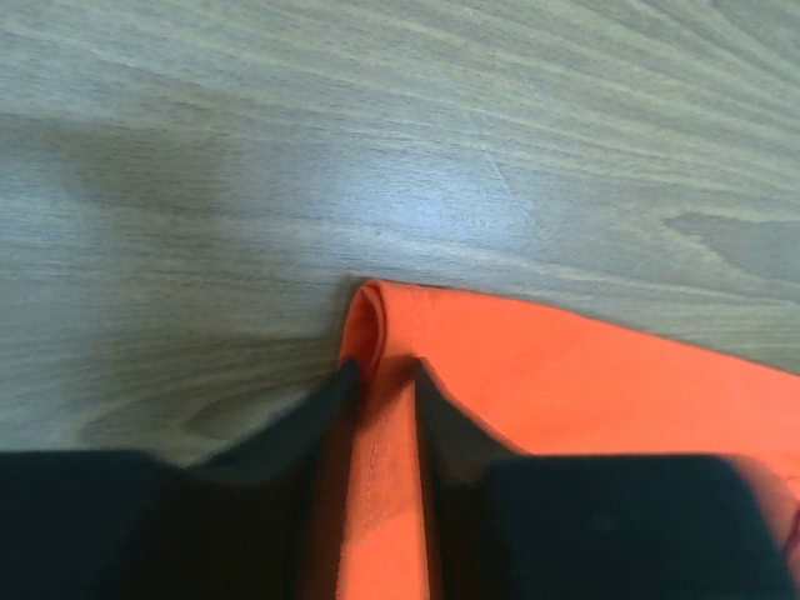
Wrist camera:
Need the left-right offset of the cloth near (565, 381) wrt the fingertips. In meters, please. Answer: 0.073 meters to the right
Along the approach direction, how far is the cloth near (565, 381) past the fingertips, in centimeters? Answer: Roughly 2.2 centimeters
